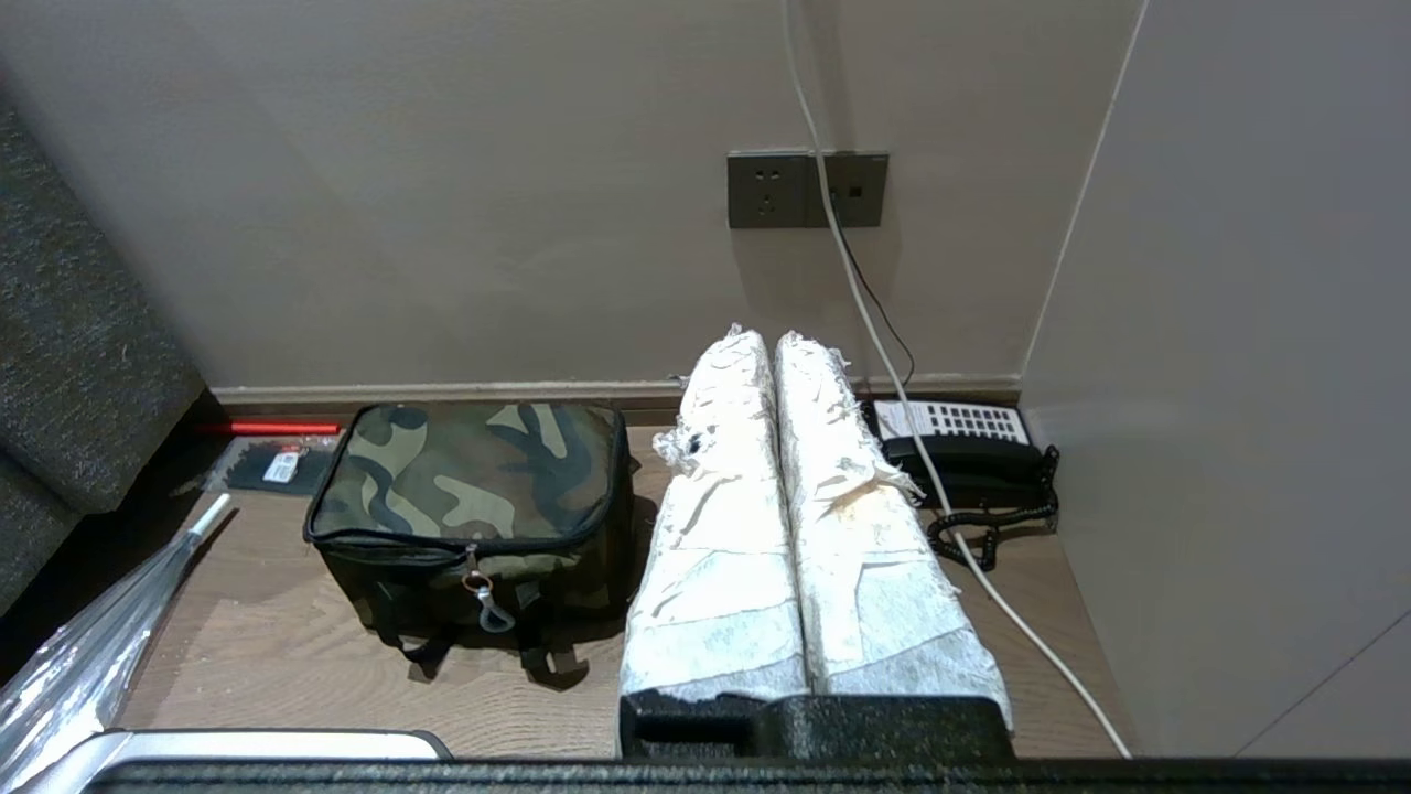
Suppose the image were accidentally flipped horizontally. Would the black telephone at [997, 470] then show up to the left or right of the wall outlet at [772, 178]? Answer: Left.
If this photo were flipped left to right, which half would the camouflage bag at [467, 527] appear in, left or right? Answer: Right.
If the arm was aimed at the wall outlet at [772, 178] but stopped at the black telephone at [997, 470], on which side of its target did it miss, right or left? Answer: Right.
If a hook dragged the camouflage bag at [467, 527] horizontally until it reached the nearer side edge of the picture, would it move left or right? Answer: Left.
